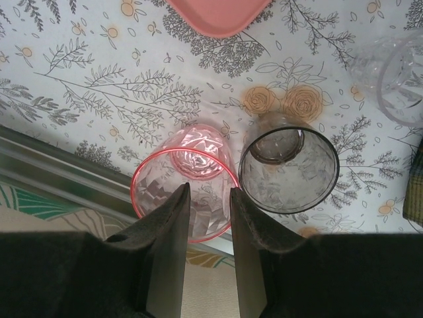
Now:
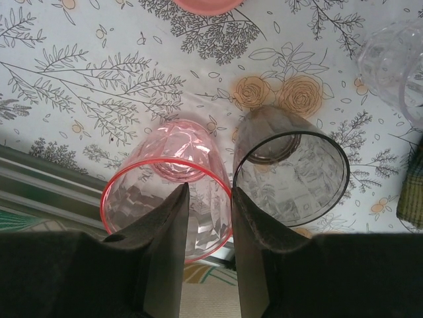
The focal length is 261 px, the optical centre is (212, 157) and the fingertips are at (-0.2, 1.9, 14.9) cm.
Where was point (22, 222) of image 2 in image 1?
[68, 208]
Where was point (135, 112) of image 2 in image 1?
[161, 119]
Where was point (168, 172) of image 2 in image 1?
[187, 171]
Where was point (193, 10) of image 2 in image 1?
[209, 34]
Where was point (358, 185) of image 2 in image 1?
[363, 186]
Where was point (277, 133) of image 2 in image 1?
[279, 134]
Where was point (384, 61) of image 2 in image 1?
[375, 71]
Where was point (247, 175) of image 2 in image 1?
[256, 173]
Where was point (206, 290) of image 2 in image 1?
[218, 273]
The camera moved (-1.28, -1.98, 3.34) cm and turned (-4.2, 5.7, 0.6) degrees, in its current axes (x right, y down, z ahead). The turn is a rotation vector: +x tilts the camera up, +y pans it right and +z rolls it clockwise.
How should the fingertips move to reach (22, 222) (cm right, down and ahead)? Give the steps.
Same point in image 1: (68, 208)
Lens distortion: small
Without the rotation = (68, 208) rotated by (4.2, -5.7, -0.6) degrees = (35, 193)
Shift in y = 193 - 222 = -29 px
Pixels from centre = 193 - 157 = 36 px
Depth = (focal length × move down - pixels from centre × move ahead) / shift = (261 × (-1.98) - 36 × 3.34) / (-29) = (-516.78 - 120.24) / (-29) = -637.02 / (-29) = 22.0 cm
Right of the camera ≈ -16.2 cm
Down from the camera ≈ 5.5 cm
Offset = (right, down, depth) - fingertips = (-16.2, 5.5, 22.0) - (-0.2, 1.9, 14.9) = (-16.0, 3.6, 7.1) cm
Is that point where the fingertips would close? no
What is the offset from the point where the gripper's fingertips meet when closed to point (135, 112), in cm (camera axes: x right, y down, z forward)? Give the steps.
Same point in image 1: (161, 119)
Lens distortion: small, but the shift is too small to rely on once the turn is undone
Depth ≈ 22.0 cm
Right of the camera = (x - centre x) × depth / focal length = (135 - 212) × 22.0 / 261 = -6.5 cm
Down from the camera = (y - centre y) × depth / focal length = (112 - 157) × 22.0 / 261 = -3.8 cm
Offset = (right, down, depth) - fingertips = (-6.5, -3.8, 22.0) - (-0.2, 1.9, 14.9) = (-6.3, -5.7, 7.1) cm
Is that point where the fingertips would close? no
